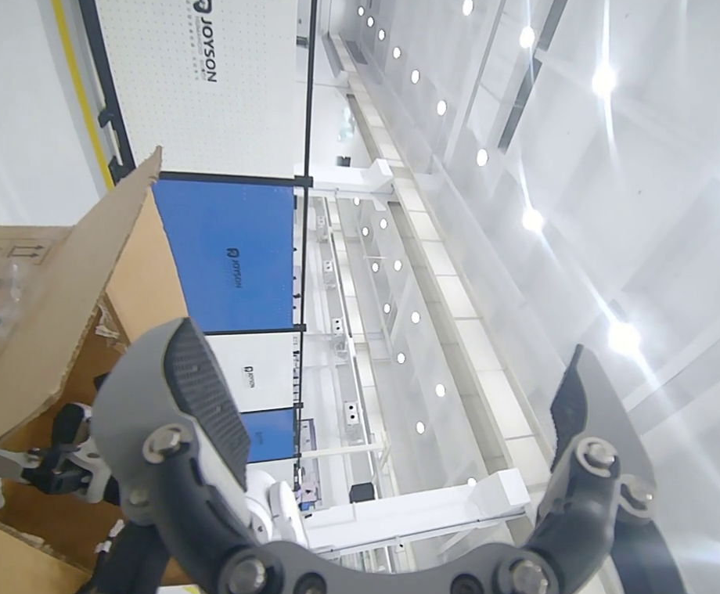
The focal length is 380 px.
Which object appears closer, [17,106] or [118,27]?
[17,106]

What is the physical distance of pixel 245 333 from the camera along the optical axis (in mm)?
3430

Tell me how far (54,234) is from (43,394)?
0.224m

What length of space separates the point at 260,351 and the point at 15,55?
263.8 cm

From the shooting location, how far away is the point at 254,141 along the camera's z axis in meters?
2.337

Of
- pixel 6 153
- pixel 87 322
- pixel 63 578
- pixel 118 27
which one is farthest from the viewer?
pixel 118 27

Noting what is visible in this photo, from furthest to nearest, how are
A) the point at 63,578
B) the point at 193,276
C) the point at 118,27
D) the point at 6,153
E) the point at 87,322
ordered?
the point at 193,276
the point at 118,27
the point at 6,153
the point at 63,578
the point at 87,322

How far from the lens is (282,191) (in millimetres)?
2580

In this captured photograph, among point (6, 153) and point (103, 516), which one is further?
point (6, 153)

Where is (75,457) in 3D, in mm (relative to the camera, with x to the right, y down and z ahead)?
(-275, 154, 356)

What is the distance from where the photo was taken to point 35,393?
0.173 meters

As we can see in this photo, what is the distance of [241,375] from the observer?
151.63 inches

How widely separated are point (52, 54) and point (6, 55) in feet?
1.225

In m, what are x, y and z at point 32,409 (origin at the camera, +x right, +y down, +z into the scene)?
(-0.146, 0.050, 0.166)

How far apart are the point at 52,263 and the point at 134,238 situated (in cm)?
13.2

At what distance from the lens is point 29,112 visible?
5.077ft

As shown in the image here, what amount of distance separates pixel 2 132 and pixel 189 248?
1.396m

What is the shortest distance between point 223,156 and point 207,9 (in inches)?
28.47

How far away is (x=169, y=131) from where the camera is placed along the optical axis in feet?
7.338

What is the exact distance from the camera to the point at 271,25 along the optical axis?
6.442 ft

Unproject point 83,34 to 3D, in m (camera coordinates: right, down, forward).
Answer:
(-1.350, -1.276, 1.905)

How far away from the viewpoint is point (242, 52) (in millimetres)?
2026

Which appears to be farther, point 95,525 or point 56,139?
point 56,139
